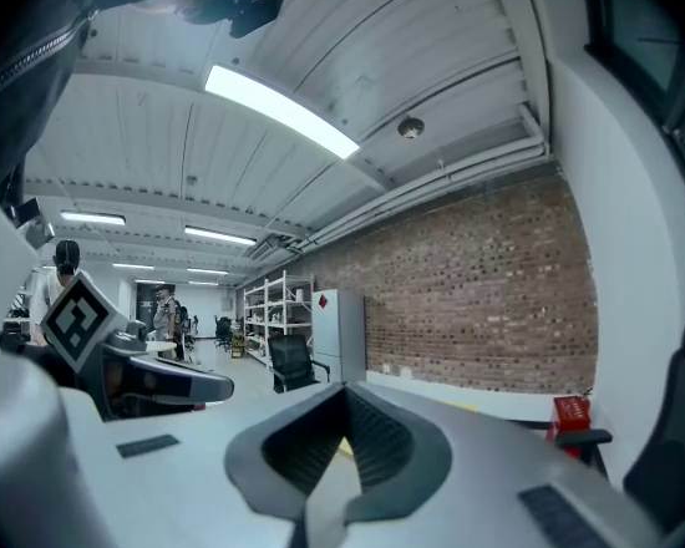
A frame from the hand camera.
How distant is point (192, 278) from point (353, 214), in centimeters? ~484.5 cm
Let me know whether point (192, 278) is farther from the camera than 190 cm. Yes
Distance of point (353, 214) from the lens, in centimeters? About 248.8 cm from the camera.
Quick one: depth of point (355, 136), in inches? 64.5 in or so.
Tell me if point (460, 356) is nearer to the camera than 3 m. Yes
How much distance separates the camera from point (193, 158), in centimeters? About 161.4 cm.
